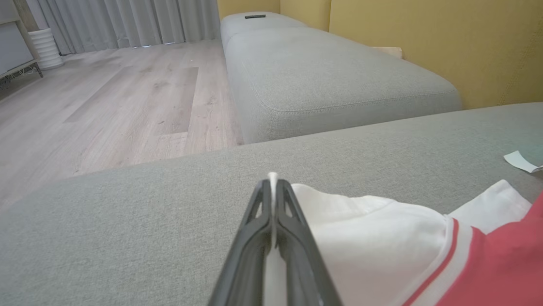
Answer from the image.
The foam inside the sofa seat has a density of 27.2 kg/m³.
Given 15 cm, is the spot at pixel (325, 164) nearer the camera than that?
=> no
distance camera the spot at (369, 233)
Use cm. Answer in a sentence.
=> Relative to the camera, the spot at (369, 233) sits at a depth of 13.3 cm.
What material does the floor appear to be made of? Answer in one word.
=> Wood
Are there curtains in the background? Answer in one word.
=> Yes
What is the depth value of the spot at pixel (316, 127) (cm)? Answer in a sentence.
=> The spot at pixel (316, 127) has a depth from the camera of 53.3 cm.
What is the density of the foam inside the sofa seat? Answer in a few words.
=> 27.2 kg/m³
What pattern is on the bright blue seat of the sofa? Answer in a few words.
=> The seat is plain grey, not blue.
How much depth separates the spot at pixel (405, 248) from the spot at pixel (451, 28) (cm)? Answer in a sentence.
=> The front-to-back separation from the spot at pixel (405, 248) back to the spot at pixel (451, 28) is 53.7 cm.
